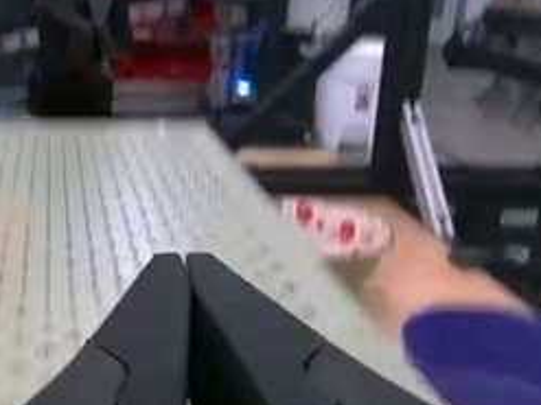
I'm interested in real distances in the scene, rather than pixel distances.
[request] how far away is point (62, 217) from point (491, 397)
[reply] Somewhere around 314 millimetres.
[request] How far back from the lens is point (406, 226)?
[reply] Roughly 769 millimetres from the viewpoint.
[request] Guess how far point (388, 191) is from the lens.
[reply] Approximately 842 millimetres.
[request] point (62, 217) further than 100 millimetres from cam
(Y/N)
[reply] Y
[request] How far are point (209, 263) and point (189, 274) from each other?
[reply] About 6 millimetres apart.
